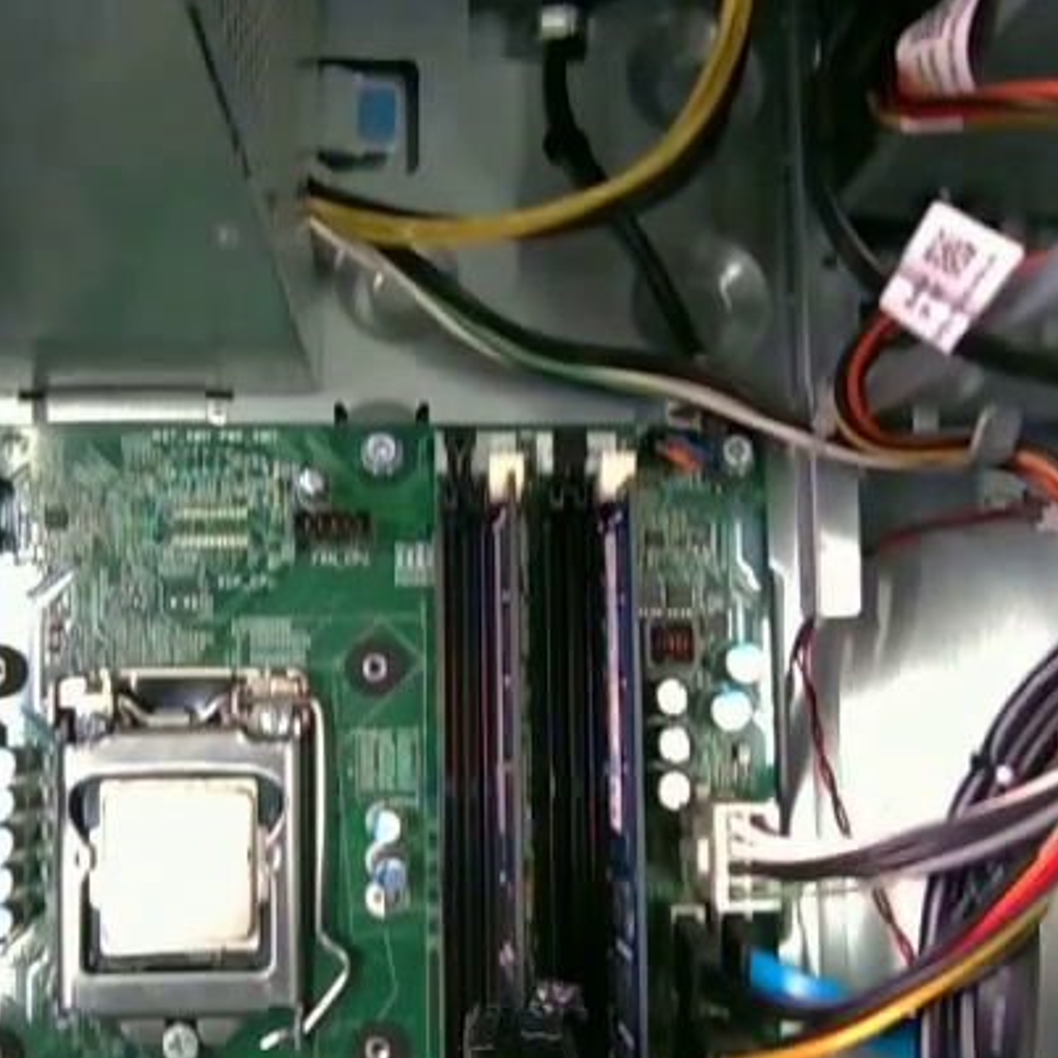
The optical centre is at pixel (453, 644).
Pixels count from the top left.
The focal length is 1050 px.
(1) Please state where the white tag is relative to the camera as three numbers (x, y, z) in millimeters, using axes x right, y up, z backward.
Solution: (69, 51, -141)
(2) Using the camera axes x right, y up, z backward, what are the x, y, z coordinates of the memory sockets in millimeters?
Solution: (8, -18, -205)
